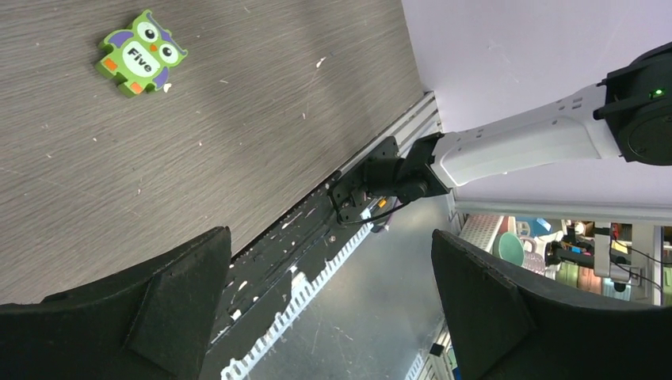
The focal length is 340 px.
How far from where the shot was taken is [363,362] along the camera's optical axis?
58.9 cm

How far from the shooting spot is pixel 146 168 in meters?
0.32

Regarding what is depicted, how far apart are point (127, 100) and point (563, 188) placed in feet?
2.56

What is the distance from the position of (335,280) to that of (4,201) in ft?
1.29

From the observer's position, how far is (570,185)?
0.70 metres

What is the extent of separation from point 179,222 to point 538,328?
342 millimetres

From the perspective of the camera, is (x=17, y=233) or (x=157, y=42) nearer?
(x=17, y=233)

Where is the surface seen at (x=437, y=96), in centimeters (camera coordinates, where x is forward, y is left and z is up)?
(76.4, -22.8, 21.3)

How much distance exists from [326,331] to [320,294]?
0.06 meters

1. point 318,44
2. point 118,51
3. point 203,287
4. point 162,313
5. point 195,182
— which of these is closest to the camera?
point 162,313

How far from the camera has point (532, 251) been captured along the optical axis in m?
0.91

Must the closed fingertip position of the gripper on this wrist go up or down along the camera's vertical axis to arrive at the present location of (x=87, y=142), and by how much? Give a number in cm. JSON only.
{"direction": "up", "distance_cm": 6.0}

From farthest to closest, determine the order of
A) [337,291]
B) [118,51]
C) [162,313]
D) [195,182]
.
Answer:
[337,291], [195,182], [118,51], [162,313]

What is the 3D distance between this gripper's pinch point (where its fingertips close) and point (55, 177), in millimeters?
255

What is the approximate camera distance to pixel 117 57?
0.28 meters

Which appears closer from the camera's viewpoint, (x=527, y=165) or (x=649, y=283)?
(x=527, y=165)

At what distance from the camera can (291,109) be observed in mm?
457

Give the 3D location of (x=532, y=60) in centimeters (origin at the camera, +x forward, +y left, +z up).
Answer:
(61.7, -35.9, 24.0)

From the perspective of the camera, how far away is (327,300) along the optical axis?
51.7cm

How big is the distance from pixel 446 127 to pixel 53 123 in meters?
0.72

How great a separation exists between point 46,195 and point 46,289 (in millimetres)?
75

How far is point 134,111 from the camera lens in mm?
313

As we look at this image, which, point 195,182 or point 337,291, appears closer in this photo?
point 195,182

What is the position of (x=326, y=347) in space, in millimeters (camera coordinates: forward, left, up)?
(518, 14, -236)

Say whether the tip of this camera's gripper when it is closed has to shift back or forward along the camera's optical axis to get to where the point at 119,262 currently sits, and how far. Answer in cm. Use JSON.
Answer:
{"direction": "forward", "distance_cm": 15.7}

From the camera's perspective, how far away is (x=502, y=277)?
0.290 ft

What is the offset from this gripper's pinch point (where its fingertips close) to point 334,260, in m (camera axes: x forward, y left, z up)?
(0.376, 0.001, -0.087)
